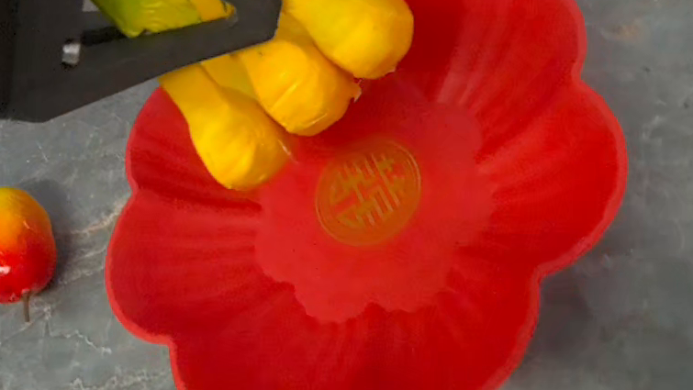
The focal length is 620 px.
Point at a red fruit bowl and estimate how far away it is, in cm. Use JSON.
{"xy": [338, 288], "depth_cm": 31.3}
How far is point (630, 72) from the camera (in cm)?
32.1
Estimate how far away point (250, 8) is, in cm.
18.9
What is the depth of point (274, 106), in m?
0.221
